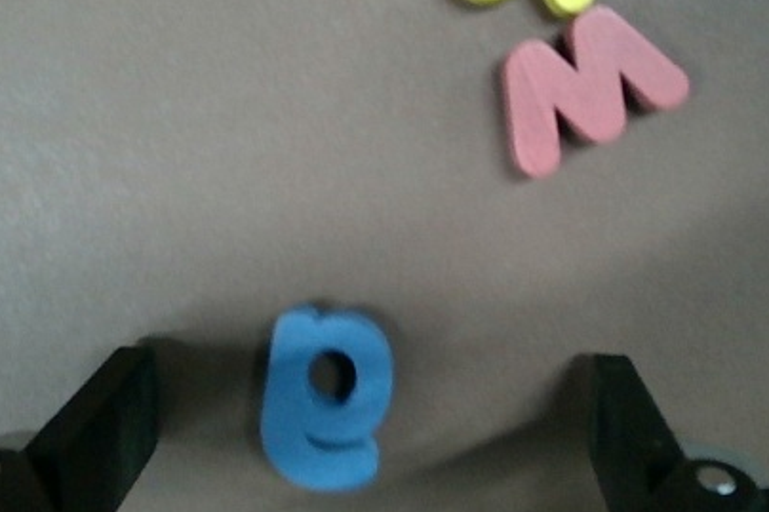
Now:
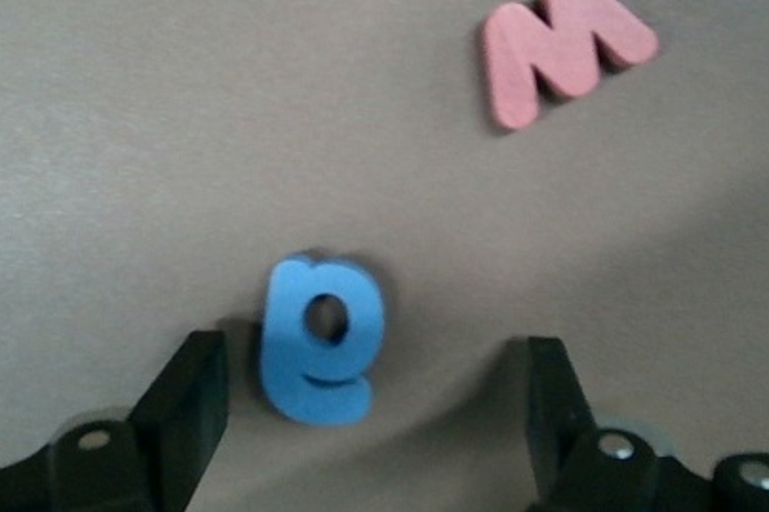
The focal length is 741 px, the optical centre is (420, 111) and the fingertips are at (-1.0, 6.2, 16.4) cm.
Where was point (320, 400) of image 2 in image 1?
[325, 463]
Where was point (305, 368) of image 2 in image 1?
[309, 429]
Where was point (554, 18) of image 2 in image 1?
[579, 57]
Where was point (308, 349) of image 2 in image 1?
[313, 408]
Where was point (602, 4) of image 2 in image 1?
[630, 44]
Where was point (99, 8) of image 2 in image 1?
[96, 41]
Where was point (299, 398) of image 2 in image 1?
[303, 461]
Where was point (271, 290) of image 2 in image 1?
[274, 345]
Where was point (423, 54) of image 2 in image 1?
[438, 93]
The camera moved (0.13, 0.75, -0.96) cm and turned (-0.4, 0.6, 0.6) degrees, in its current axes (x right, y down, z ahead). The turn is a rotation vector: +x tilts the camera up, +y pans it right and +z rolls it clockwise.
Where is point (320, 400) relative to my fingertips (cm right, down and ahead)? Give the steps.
Match in image 1: (325, 463)
Lens distortion: small
Corrected for the turn = (325, 463) rotated by (0.4, -0.6, -0.6) degrees = (321, 458)
Disparity in y = 458 - 400 = 58 px
Pixels from centre = 458 - 111 = 347 px
Depth = (focal length * move down - pixels from centre * move ahead) / disparity = (741 * 0.75 - 347 * (-0.96)) / 58 = (555.75 - (-333.12)) / 58 = 888.87 / 58 = 15.3 cm
Right of the camera = (x - centre x) * depth / focal length = (320 - 420) * 15.3 / 741 = -2.1 cm
Down from the camera = (y - centre y) * depth / focal length = (400 - 111) * 15.3 / 741 = 6.0 cm
Offset = (right, down, depth) - fingertips = (-2.1, 6.0, 15.3) - (-1.0, 6.2, 16.4) = (-1.1, -0.2, -1.1) cm
If I closed now, would that point be between the fingertips? yes
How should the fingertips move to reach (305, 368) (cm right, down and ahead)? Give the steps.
Match in image 1: (309, 429)
Lens distortion: small
Corrected for the turn = (309, 429) rotated by (0.4, -0.6, -0.6) degrees = (305, 425)
Disparity in y = 425 - 368 = 57 px
Pixels from centre = 425 - 111 = 314 px
Depth = (focal length * move down - pixels from centre * move ahead) / disparity = (741 * 0.75 - 314 * (-0.96)) / 57 = (555.75 - (-301.44)) / 57 = 857.19 / 57 = 15.0 cm
Right of the camera = (x - centre x) * depth / focal length = (305 - 420) * 15.0 / 741 = -2.3 cm
Down from the camera = (y - centre y) * depth / focal length = (368 - 111) * 15.0 / 741 = 5.2 cm
Offset = (right, down, depth) - fingertips = (-2.3, 5.2, 15.0) - (-1.0, 6.2, 16.4) = (-1.3, -1.0, -1.4) cm
If I closed now, would that point be between the fingertips? maybe
